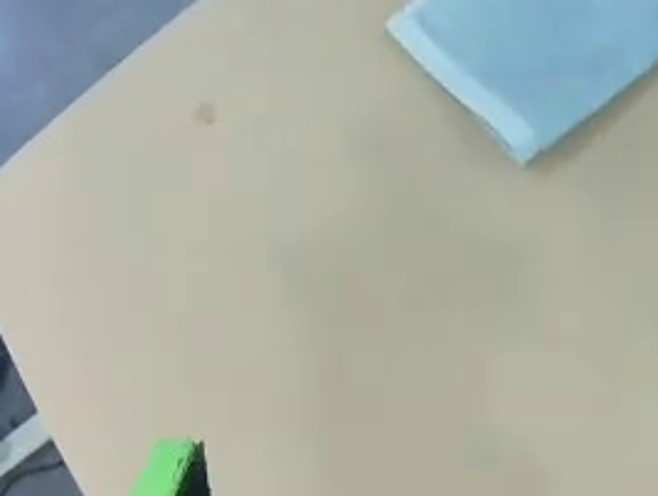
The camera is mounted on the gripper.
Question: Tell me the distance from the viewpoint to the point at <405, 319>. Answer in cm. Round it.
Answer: Roughly 64cm.

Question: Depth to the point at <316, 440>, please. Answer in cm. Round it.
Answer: Somewhere near 64cm.

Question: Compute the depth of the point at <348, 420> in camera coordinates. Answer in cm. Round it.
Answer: Around 63cm.

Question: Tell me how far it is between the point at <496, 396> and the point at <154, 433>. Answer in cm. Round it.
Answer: That's roughly 26cm.

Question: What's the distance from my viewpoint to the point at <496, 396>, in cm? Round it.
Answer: Roughly 60cm from the viewpoint.

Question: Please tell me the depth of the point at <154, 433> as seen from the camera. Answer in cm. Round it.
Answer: Looks like 68cm.

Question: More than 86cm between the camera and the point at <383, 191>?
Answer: No

